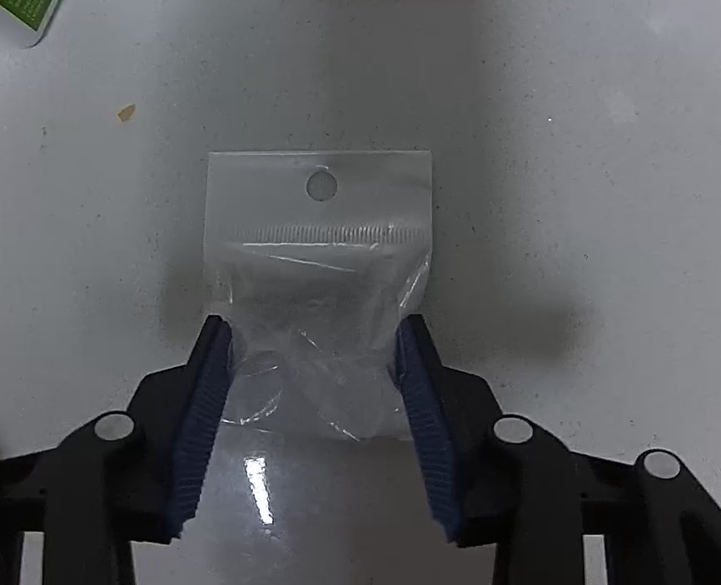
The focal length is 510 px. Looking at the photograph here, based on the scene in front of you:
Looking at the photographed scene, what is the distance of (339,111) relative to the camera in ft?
0.43

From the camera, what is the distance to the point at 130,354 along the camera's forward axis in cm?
13.5

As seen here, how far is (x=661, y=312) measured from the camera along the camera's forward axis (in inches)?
5.22

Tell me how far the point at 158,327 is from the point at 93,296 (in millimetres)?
23

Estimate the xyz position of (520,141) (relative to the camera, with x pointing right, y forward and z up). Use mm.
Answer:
(44, 131, 40)

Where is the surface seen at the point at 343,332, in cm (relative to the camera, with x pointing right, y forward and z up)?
(-0.4, 13.1, -1.0)

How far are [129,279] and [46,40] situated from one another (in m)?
0.09

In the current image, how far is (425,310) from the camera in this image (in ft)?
0.44

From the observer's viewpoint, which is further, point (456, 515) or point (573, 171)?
point (573, 171)

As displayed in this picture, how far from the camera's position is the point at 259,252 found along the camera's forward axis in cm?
13.3

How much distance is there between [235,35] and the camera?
0.13 m

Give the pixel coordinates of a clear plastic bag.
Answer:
(318,238)

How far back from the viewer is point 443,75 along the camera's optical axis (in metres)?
0.13

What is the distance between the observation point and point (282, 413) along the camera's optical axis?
13.3 cm

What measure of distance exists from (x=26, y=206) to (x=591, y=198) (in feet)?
0.55

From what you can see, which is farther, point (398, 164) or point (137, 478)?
point (398, 164)

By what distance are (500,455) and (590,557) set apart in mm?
101
